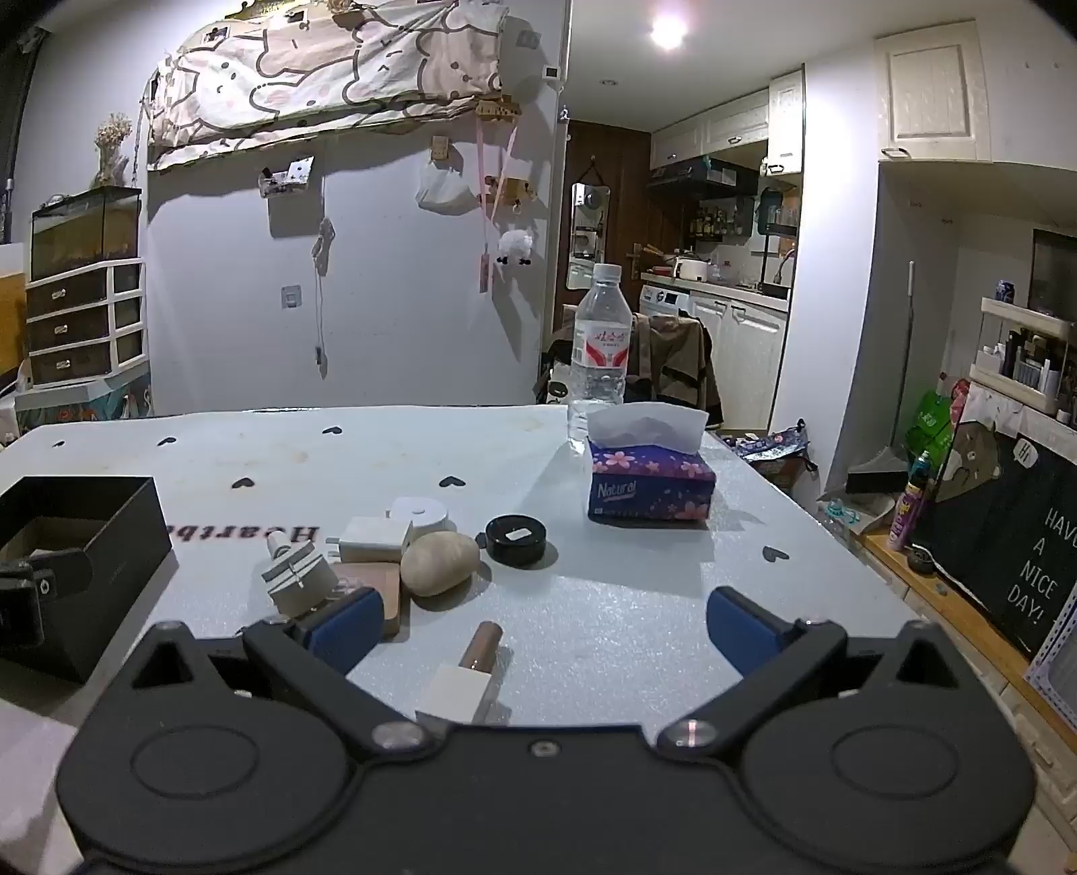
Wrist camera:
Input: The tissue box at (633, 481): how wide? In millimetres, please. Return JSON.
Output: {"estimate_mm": 68}
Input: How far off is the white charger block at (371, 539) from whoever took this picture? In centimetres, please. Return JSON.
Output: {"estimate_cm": 35.5}
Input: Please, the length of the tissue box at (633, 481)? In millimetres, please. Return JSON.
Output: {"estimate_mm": 114}
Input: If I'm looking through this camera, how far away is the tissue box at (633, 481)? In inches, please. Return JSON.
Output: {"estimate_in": 17.5}
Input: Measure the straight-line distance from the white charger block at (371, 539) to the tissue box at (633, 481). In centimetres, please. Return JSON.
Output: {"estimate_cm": 23.0}
